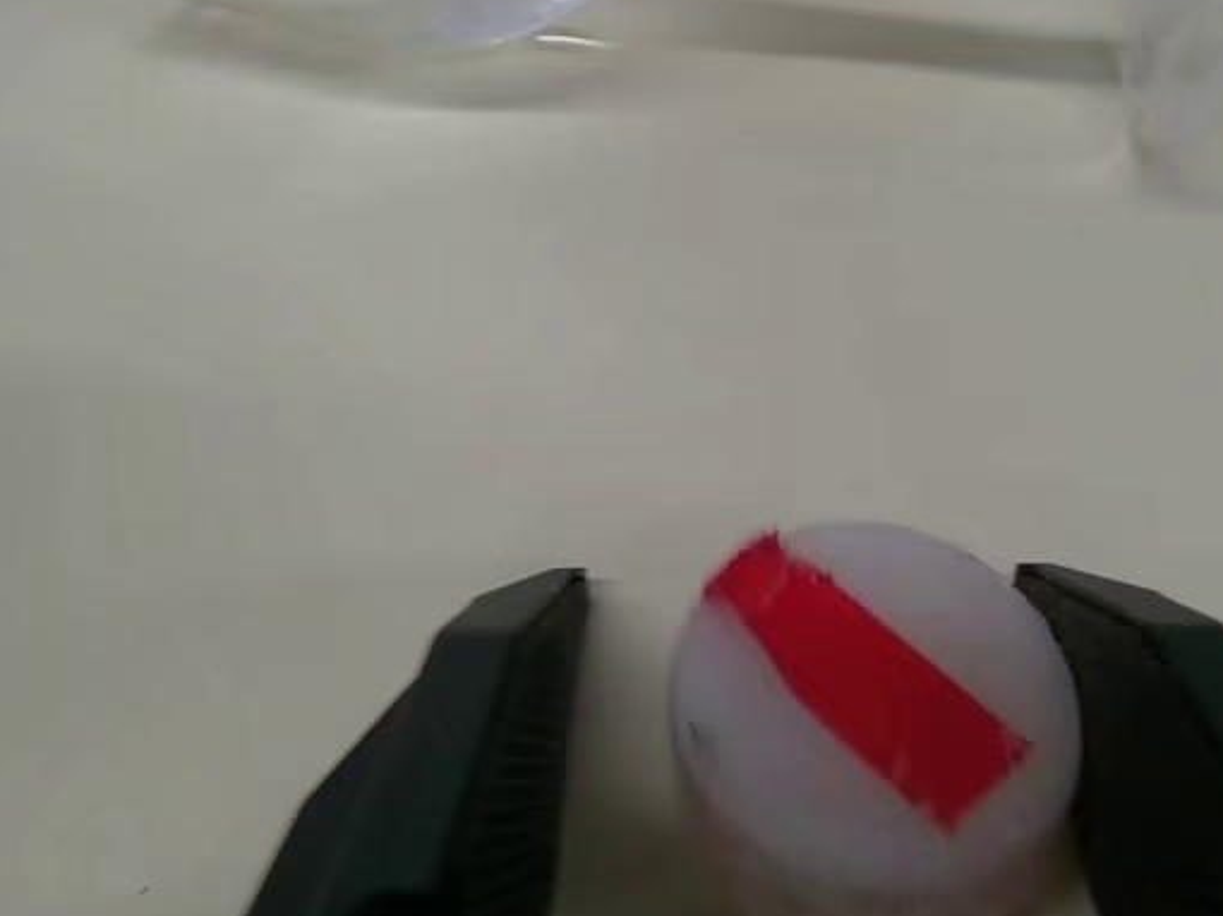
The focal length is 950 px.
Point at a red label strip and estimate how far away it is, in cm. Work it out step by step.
Pixel: (881, 696)
Endpoints: (724, 568), (990, 789)
Size in the image = sqrt((990 - 724)**2 + (789 - 568)**2) = 346 px
True size ~ 2.9 cm
Distance = focal length * true size / size in the image = 950 * 2.9 / 346 = 8.0 cm
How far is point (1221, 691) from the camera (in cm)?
6.9
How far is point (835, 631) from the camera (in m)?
0.081
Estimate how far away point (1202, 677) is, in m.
0.071
